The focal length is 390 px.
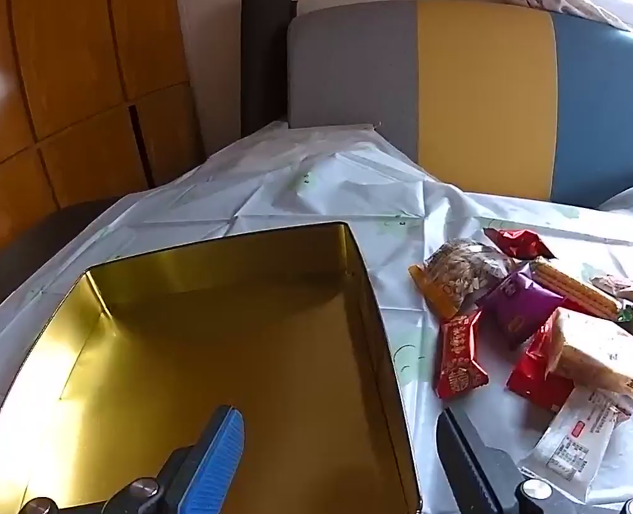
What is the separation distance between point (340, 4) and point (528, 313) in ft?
4.054

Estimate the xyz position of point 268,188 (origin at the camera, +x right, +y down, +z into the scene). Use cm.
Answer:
(-7.0, -10.2, 56.1)

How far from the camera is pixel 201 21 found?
1.237 metres

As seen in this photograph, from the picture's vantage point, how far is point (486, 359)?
0.828 feet

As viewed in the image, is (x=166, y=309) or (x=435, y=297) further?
(x=166, y=309)

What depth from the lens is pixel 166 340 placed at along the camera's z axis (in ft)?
1.025

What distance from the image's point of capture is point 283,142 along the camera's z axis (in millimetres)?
844

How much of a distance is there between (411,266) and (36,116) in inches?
37.83

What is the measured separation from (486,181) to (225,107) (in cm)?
99.9

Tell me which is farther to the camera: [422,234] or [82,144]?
[82,144]

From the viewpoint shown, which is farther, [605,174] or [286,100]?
[286,100]

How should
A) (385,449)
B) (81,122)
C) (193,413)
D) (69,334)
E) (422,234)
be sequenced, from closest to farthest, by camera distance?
1. (385,449)
2. (193,413)
3. (69,334)
4. (422,234)
5. (81,122)

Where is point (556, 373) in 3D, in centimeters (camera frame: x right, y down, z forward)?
(15.4, 7.1, 20.5)

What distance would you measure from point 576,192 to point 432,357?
896 millimetres

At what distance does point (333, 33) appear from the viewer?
0.964 metres

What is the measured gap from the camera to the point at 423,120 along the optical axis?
3.113ft

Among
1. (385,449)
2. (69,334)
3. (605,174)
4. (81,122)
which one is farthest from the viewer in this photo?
(81,122)

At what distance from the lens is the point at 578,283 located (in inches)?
10.53

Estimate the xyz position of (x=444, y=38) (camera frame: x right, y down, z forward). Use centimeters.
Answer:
(32.2, -58.9, 86.3)

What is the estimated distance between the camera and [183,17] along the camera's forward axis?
4.048 ft

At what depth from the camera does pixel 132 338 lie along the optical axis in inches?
12.66

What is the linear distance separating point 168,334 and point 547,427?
30.6cm

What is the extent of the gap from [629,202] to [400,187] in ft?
2.367
